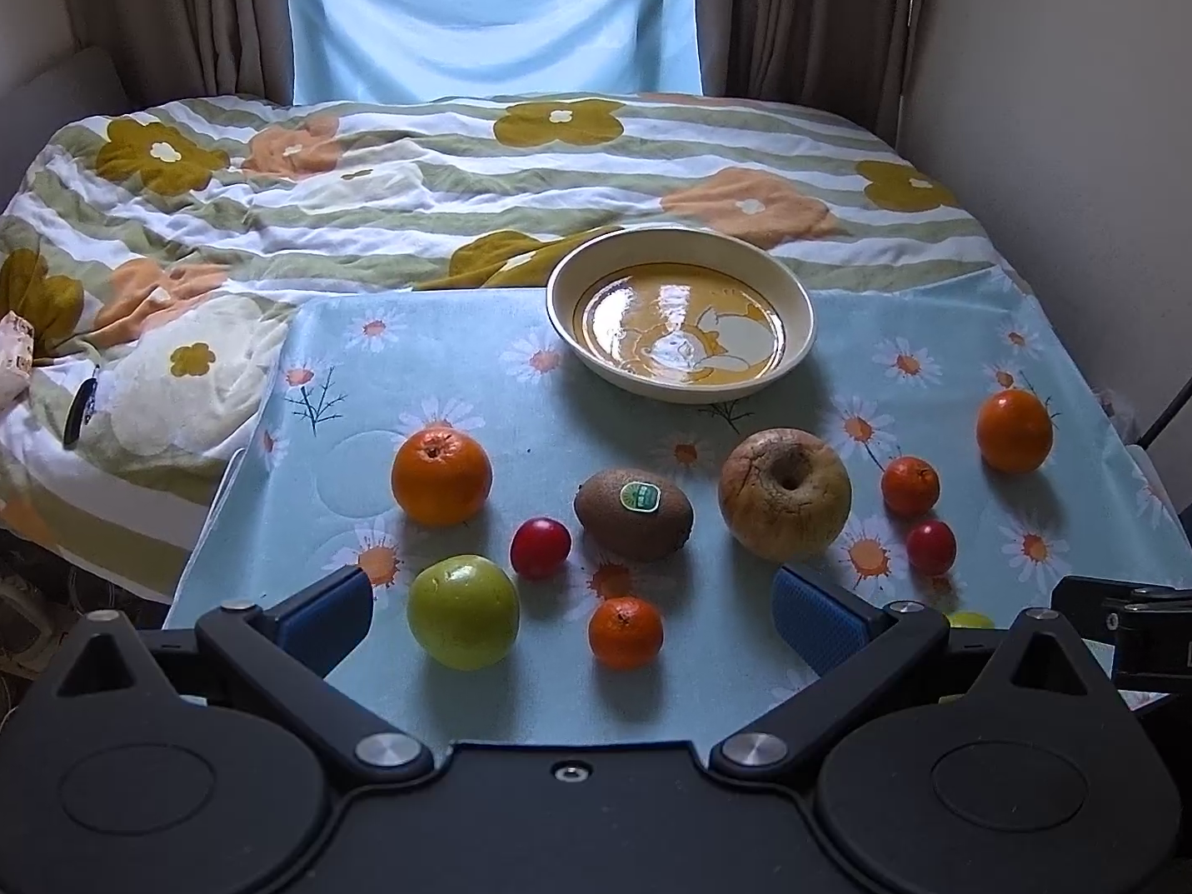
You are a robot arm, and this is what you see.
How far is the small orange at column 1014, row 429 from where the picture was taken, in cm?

around 33.8cm

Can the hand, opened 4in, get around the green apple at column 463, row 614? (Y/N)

Y

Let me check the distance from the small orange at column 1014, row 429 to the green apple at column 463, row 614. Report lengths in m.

around 0.360m

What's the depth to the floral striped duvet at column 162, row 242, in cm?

around 90.7cm

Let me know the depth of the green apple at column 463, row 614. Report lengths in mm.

around 268mm

